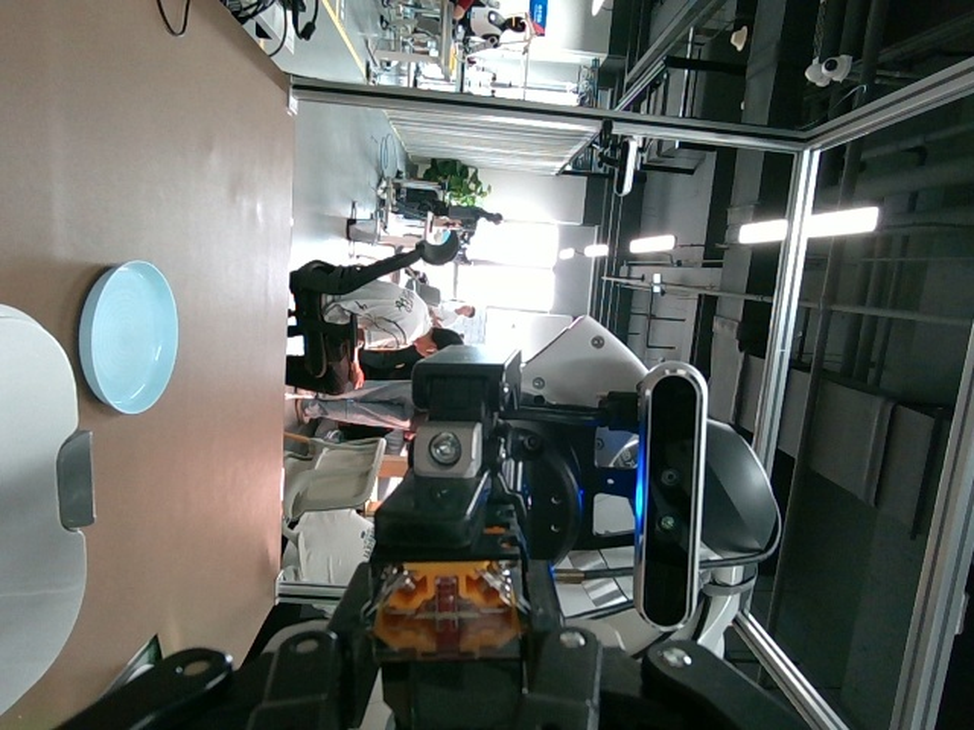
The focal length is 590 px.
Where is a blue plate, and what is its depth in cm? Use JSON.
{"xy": [130, 335], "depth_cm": 70.3}
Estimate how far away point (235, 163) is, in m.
1.020
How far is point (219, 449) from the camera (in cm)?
104.2
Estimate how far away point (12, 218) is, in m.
0.524
